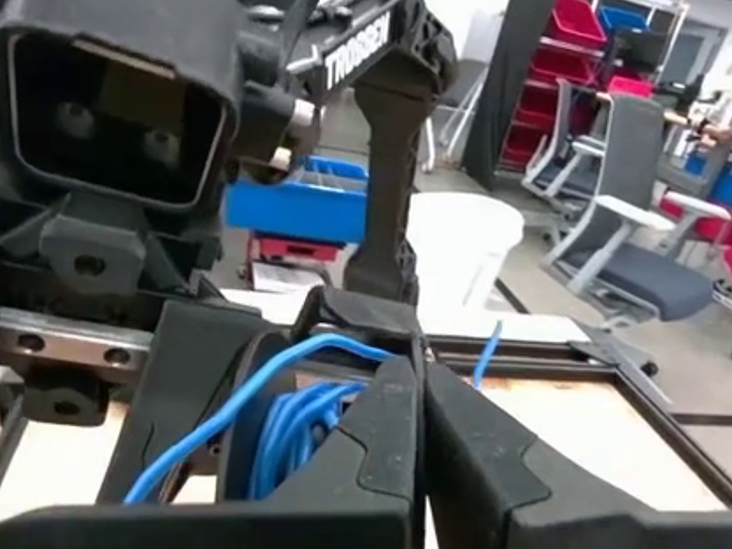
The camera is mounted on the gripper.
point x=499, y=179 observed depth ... 14.7ft.
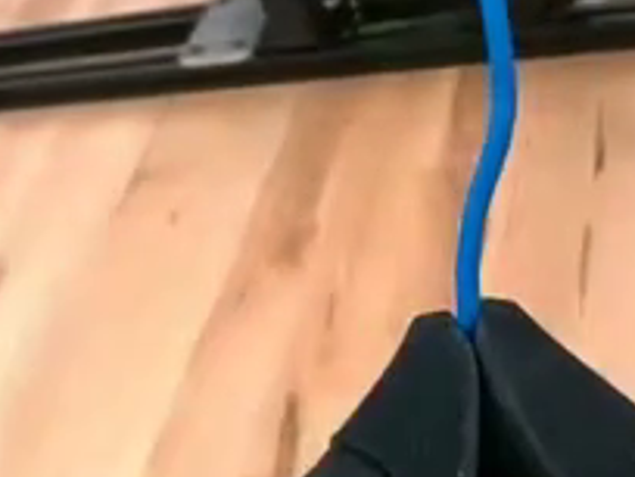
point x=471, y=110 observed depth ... 1.8ft.
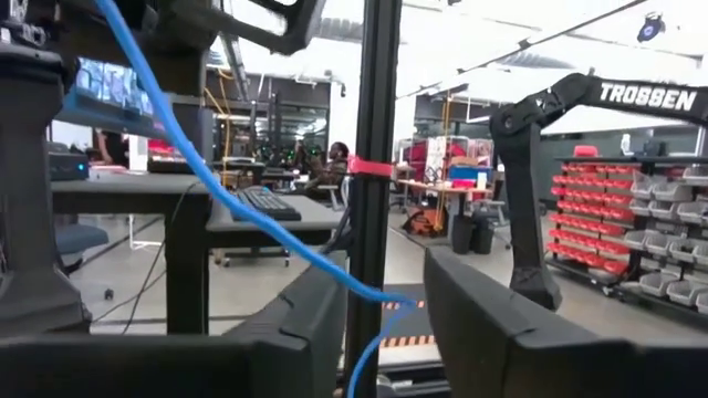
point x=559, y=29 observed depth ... 13.3ft.
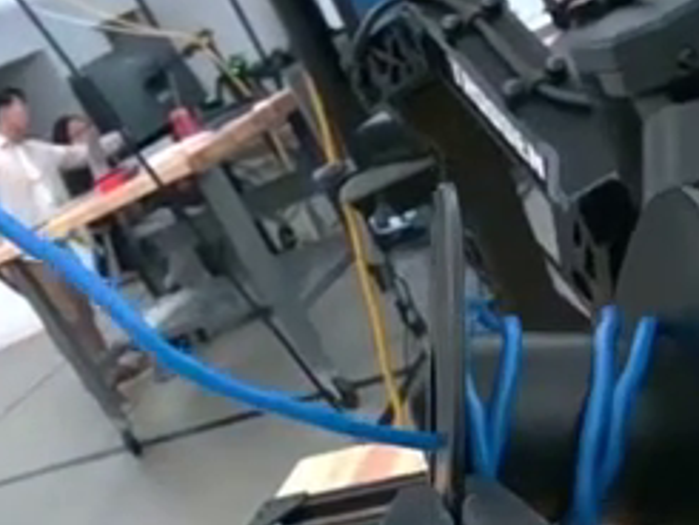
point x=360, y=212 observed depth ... 3.9ft.
